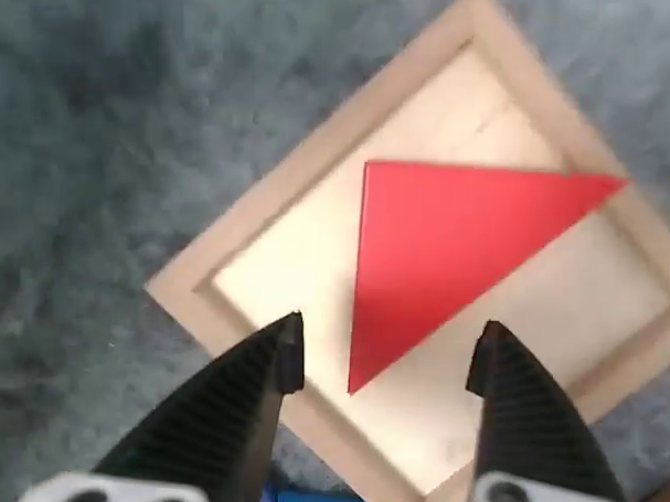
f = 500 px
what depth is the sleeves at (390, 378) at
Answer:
I don't see any sleeves in this image.
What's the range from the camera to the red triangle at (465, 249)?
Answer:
Its depth is about 14.2 centimetres.
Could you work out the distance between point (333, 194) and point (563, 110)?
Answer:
6.6 centimetres
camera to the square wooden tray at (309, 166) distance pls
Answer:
Close to 13.6 centimetres.
